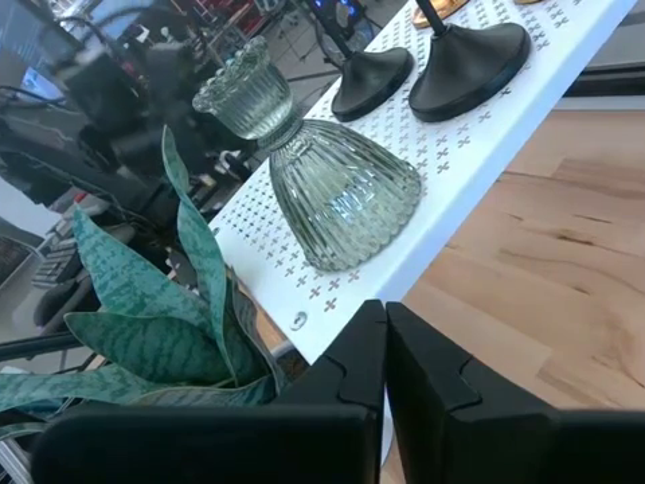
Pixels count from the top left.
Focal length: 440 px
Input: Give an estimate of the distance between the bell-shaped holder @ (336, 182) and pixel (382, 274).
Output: It comes to 4.5 cm.
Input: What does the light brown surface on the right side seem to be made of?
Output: Wood
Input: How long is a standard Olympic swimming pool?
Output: A standard Olympic swimming pool is 50 metres long.
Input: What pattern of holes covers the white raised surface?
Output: It has rows of small cross-shaped holes.
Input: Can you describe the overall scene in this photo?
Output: A tilted view shows a white perforated shelf or stand holding a ribbed glass piece and some objects with black bases, above a light wooden surface. A plant with broad green leaves is at the lower left, and dark gripper parts are along the bottom edge. The background is a cluttered workspace with electronic equipment and cables.
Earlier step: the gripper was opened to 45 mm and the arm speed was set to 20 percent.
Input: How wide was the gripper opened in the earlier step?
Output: The gripper was opened to 45 mm.
